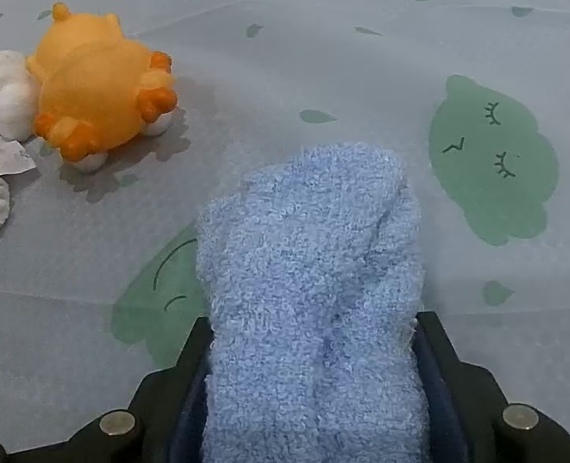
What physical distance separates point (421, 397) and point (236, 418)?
0.118 feet

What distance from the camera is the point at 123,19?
0.255 metres

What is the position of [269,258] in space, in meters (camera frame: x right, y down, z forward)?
(-0.003, 0.005, 0.099)

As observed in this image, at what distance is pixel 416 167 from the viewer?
0.158 m

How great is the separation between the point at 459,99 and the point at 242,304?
0.127 metres

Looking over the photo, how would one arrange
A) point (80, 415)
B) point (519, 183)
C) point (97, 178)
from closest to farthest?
point (80, 415) < point (519, 183) < point (97, 178)

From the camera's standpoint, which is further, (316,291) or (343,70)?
(343,70)

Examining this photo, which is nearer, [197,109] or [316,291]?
[316,291]

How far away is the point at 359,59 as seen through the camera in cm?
19.7

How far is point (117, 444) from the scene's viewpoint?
0.072 meters

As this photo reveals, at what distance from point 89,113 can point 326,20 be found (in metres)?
0.123

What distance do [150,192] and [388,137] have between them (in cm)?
8.8

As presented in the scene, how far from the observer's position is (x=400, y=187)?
11.3 cm

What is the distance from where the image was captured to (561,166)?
0.485 feet

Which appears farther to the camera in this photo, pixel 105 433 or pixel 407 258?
pixel 407 258

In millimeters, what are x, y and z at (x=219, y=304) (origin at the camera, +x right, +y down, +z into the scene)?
(-14, 15, 99)

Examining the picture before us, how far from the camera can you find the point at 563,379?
10.8 cm

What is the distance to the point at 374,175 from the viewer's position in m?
0.111

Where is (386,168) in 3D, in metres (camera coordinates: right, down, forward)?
(0.024, -0.015, 0.113)

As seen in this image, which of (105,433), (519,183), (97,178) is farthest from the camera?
(97,178)

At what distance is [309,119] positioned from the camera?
0.587 ft

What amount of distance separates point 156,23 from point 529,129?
199 millimetres

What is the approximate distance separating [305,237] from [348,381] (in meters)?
0.031
